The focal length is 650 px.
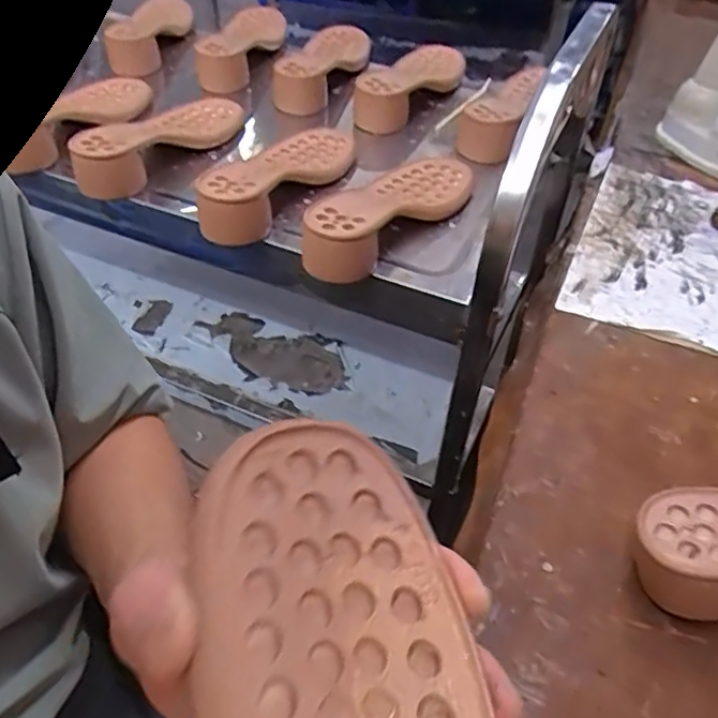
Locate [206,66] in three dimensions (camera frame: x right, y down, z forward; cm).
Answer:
(-20.5, -39.3, 86.8)

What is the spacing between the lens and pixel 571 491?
468 mm

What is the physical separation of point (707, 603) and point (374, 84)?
2.165 ft

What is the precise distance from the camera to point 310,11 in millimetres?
2059

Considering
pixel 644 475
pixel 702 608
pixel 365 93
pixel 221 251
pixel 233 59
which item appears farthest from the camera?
pixel 233 59

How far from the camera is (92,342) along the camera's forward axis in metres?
0.376

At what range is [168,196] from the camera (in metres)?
0.685

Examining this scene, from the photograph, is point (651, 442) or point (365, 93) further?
point (365, 93)

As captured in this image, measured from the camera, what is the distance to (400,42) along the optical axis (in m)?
1.822

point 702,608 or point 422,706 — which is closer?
point 422,706

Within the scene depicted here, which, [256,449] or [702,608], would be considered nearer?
[256,449]

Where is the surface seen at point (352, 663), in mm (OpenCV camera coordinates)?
(-2, 92, 196)

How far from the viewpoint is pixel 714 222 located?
0.707m

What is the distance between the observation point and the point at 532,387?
1.770 ft

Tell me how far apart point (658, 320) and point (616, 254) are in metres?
0.102

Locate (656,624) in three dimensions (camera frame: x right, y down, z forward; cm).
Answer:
(18.6, 16.6, 40.4)

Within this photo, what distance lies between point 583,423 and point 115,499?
1.154ft

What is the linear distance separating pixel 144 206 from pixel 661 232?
1.809ft

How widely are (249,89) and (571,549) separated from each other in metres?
0.738

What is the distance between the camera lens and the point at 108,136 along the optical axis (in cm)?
68.5

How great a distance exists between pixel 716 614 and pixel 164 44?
3.237 feet

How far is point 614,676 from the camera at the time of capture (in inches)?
14.97

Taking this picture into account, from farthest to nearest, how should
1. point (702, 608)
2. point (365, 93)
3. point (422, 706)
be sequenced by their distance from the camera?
point (365, 93)
point (702, 608)
point (422, 706)
